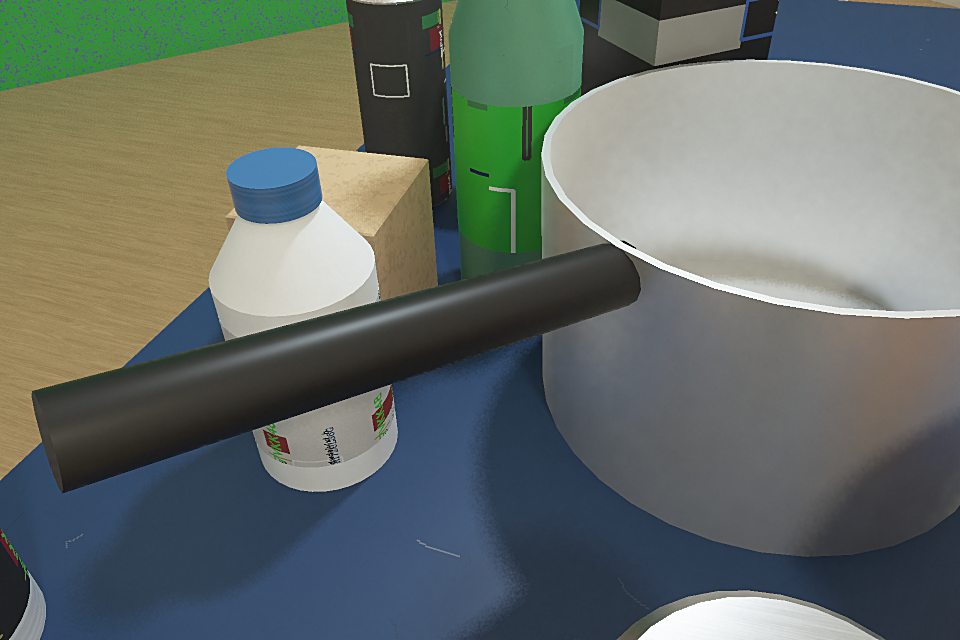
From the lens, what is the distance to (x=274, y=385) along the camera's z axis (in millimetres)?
177

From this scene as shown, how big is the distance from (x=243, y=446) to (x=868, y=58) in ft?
2.055

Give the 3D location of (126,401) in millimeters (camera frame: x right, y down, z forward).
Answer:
(-73, 17, 160)

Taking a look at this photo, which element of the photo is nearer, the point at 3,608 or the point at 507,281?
the point at 507,281

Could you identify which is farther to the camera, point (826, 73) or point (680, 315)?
point (826, 73)

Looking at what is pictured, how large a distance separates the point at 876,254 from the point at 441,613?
279 mm

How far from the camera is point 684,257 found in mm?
434

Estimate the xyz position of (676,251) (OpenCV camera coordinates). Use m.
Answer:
(0.109, -0.038, 0.430)

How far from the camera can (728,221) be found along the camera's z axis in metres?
0.421

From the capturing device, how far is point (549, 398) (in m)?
0.349

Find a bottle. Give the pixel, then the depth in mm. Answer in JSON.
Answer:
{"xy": [294, 282], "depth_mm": 262}

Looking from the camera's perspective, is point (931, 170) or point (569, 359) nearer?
point (569, 359)

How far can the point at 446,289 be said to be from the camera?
21.2 centimetres

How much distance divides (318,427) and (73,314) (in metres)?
1.502

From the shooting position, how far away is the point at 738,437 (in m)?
0.258

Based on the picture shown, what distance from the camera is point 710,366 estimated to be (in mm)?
246

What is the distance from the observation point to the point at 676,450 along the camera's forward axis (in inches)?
10.90

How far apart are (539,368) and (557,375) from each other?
1.99 inches
